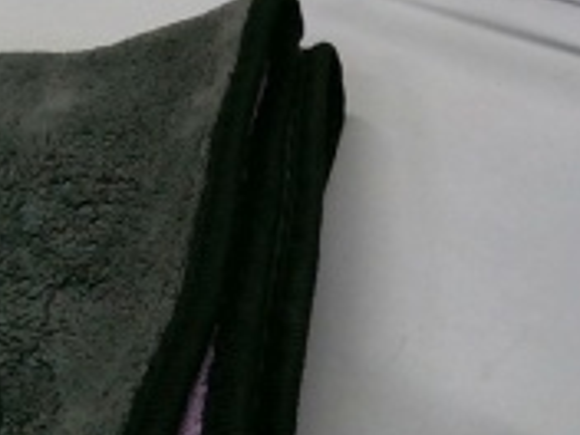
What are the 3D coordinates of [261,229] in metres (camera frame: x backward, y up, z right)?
(-0.153, -0.003, -0.006)

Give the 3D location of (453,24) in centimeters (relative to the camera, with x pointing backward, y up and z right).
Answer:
(-22.6, 6.0, 5.1)

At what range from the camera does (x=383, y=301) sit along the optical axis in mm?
165

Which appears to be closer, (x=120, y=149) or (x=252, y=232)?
(x=252, y=232)

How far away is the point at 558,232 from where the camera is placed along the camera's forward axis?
16.7 centimetres

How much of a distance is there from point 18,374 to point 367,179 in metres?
0.099

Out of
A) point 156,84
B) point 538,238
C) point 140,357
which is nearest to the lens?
point 140,357

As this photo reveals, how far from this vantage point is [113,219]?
0.171 m

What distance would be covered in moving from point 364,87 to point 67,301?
0.107 metres

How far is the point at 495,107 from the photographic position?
198mm

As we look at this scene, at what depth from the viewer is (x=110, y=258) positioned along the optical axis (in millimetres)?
163

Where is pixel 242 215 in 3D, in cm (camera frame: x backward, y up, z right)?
(-15.4, 0.0, -1.0)

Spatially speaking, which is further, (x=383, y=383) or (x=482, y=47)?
(x=482, y=47)

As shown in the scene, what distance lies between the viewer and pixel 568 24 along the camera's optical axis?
0.213 meters

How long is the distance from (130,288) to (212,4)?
0.471ft

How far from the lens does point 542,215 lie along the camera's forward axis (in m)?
0.171

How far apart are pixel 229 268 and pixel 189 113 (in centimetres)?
5.3

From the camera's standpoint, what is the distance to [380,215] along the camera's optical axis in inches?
7.17

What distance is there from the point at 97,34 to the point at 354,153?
12.6 centimetres

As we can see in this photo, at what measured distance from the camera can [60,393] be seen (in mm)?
139

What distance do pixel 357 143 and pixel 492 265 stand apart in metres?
0.055

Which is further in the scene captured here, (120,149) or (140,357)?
(120,149)

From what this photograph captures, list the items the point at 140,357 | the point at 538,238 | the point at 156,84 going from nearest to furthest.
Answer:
the point at 140,357 → the point at 538,238 → the point at 156,84
